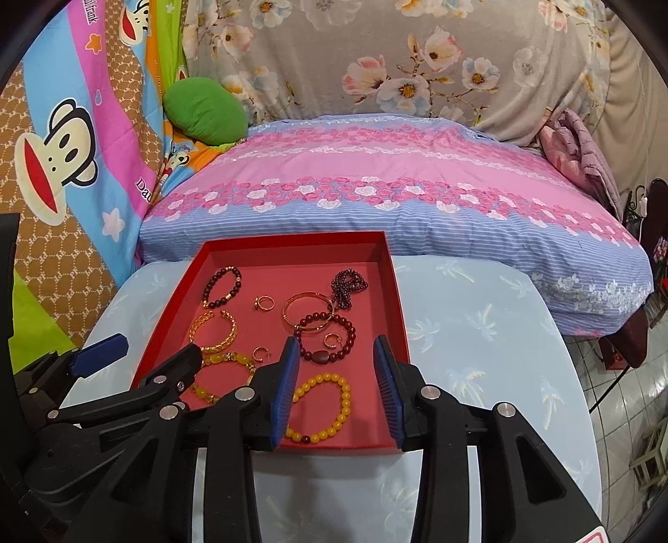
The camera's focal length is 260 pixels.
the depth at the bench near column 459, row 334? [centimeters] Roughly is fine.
25 centimeters
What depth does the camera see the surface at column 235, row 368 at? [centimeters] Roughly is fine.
24 centimeters
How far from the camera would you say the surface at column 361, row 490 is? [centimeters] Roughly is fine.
15 centimeters
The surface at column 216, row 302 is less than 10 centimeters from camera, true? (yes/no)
no
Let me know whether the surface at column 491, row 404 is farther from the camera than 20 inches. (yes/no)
no
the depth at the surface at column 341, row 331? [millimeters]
264 millimeters
